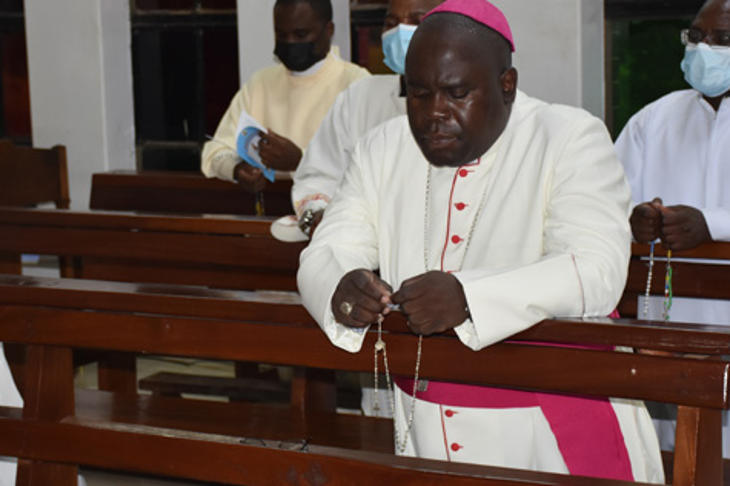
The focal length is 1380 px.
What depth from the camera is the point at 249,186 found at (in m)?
6.02

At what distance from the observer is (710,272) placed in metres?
4.25

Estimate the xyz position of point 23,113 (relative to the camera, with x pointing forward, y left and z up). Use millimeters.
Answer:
(9497, 2372, 904)

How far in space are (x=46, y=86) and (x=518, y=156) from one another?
20.0 ft

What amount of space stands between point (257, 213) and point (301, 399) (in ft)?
5.66

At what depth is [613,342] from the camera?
2.94 m

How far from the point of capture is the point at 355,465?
3135 mm

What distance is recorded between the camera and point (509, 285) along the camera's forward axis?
299cm

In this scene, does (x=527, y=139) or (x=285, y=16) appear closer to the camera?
(x=527, y=139)

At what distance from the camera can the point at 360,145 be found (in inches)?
141

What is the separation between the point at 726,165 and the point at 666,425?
0.94 m

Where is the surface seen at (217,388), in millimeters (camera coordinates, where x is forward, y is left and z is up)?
(5708, 612, -603)

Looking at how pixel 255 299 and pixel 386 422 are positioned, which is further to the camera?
pixel 386 422

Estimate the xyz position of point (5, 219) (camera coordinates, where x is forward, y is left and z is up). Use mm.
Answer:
(5644, 1487, 99)

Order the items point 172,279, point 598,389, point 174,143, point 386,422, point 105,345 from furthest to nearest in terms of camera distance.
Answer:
point 174,143 → point 172,279 → point 386,422 → point 105,345 → point 598,389

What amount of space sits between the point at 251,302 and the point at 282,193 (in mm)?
2825

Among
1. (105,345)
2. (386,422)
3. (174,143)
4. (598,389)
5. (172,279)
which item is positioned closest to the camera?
(598,389)

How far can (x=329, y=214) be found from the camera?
349cm

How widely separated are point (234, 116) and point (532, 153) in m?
3.51

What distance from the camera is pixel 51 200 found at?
26.0ft

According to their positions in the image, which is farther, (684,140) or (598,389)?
(684,140)

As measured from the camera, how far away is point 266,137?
5.81 metres

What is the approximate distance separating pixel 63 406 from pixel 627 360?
154cm
